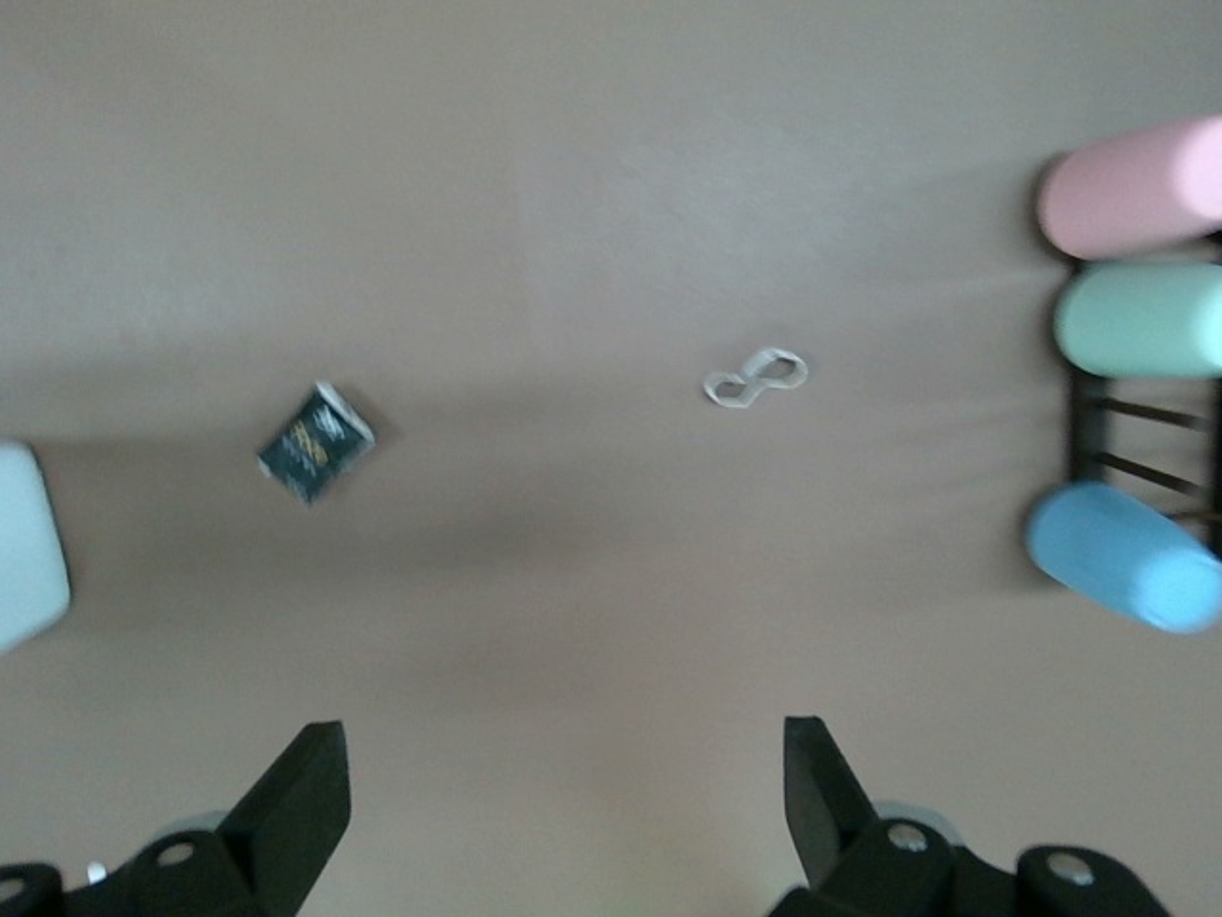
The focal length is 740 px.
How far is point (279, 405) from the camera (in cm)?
54.9
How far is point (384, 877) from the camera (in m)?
0.635
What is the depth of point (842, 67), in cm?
48.7
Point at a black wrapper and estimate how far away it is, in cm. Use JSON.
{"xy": [314, 442], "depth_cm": 52.7}
